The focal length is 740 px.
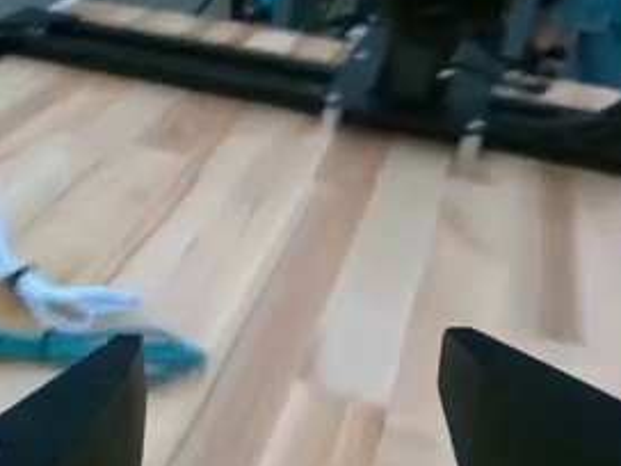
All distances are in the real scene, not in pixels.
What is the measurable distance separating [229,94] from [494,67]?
0.722 ft

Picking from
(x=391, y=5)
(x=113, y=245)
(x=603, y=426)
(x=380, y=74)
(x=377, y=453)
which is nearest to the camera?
(x=603, y=426)

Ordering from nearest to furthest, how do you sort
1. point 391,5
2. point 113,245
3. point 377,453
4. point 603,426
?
1. point 603,426
2. point 377,453
3. point 113,245
4. point 391,5

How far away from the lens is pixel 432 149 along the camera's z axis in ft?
1.914

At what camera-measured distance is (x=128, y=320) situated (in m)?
0.369

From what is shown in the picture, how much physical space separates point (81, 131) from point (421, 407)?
334mm

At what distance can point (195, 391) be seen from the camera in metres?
0.335

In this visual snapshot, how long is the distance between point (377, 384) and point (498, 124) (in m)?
0.299

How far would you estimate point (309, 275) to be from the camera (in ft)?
1.393

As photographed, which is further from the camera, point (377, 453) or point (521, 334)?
point (521, 334)

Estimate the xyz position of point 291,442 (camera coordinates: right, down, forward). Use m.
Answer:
(-0.009, 0.090, 0.319)

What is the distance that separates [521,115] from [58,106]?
366mm

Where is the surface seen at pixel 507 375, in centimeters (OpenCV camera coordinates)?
(2.3, 1.7, 9.1)

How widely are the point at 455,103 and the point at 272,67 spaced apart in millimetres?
162

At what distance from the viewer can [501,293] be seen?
1.422 ft

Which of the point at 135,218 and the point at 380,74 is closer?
the point at 135,218

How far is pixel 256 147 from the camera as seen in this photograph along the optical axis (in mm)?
553

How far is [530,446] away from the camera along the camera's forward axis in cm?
8.3

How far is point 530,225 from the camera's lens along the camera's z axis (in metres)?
0.501

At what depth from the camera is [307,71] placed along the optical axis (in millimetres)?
644

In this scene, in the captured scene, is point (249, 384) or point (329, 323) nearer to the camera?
point (249, 384)

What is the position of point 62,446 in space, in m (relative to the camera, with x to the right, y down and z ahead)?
(-0.023, 0.020, 0.067)

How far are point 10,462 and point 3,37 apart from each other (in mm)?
663
